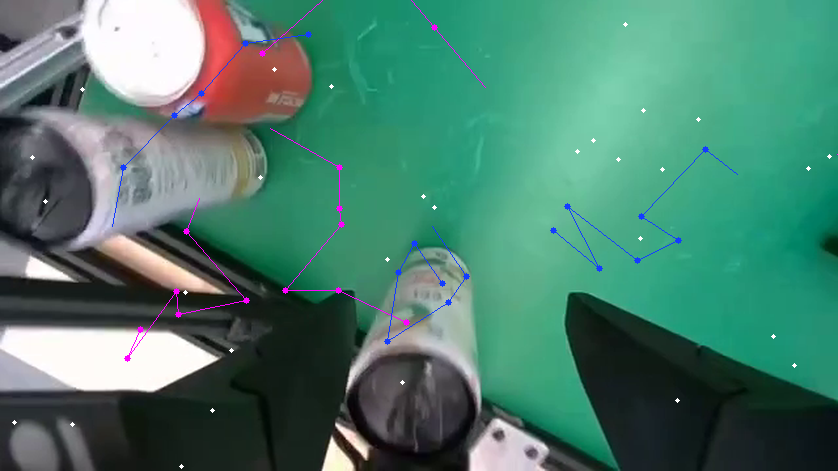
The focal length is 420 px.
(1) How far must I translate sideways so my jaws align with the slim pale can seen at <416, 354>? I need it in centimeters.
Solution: 1.3 cm to the left.
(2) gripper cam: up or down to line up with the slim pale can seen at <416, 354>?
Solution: Down.
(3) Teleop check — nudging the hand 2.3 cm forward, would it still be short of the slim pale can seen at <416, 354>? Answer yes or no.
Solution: Yes.
